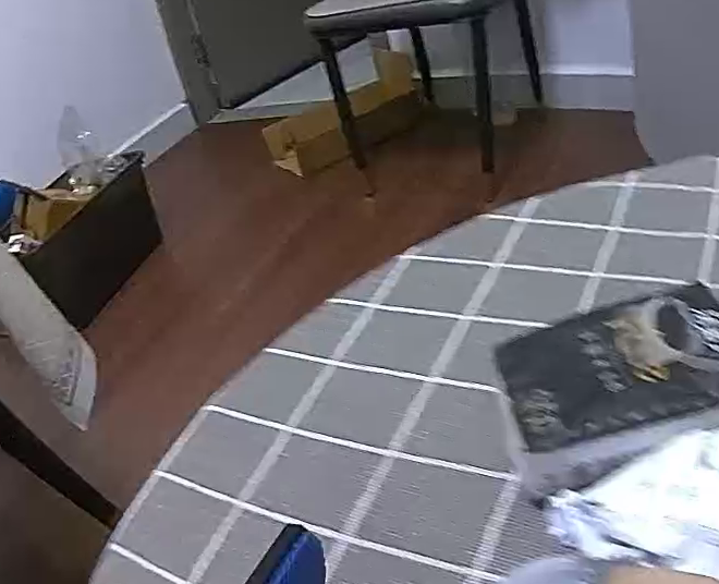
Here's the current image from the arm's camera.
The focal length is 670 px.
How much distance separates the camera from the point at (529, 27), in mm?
1456

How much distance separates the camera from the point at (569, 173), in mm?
1360

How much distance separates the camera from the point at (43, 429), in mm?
1204

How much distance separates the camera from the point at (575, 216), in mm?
277

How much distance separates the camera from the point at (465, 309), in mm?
250

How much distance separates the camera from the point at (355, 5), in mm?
1275

